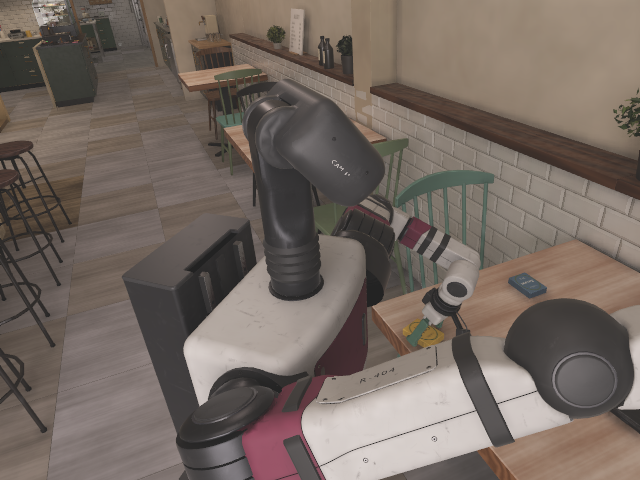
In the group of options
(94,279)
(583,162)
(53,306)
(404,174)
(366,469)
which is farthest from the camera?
(94,279)

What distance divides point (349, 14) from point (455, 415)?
305.6 cm

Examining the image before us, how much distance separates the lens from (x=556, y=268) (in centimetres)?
138.8

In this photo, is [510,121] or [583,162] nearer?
[583,162]

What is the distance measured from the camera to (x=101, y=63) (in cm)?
1144.3

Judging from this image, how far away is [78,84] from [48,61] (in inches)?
19.41

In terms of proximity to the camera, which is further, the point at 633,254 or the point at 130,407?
the point at 130,407

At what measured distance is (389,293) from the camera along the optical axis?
258.5 centimetres

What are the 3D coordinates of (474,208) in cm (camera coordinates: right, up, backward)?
(66.7, 13.6, -200.2)

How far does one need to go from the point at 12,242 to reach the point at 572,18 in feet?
12.305

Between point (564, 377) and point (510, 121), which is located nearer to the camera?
point (564, 377)

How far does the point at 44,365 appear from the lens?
2.289 metres

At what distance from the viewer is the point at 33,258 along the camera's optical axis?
322.7 centimetres

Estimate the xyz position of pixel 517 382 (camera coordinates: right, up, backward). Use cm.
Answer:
(13.9, -10.0, -32.7)

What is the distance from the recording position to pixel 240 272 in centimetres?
65.9

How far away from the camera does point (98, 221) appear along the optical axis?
366.4 centimetres

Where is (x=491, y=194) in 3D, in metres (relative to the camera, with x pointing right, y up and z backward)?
(0.695, 0.184, -1.880)

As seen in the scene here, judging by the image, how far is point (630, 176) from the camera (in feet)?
4.411

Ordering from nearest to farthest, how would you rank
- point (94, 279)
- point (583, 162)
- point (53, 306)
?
point (583, 162) < point (53, 306) < point (94, 279)

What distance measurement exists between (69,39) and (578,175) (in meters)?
8.333

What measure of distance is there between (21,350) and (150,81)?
7535 mm

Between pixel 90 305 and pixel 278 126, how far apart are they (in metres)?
2.645

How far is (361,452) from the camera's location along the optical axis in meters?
0.361
